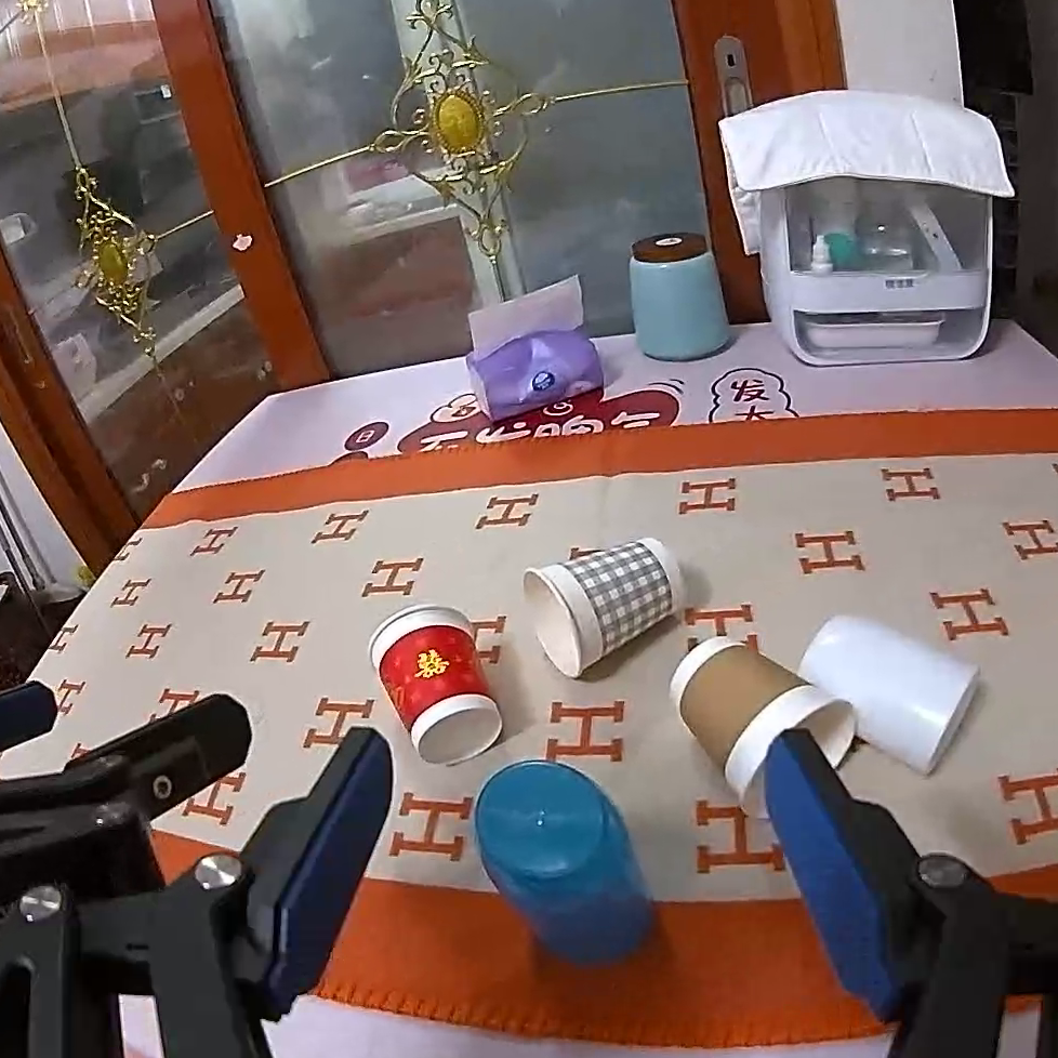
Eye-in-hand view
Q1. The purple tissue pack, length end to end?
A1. 13.9 cm.

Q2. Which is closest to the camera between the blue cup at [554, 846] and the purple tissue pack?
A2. The blue cup.

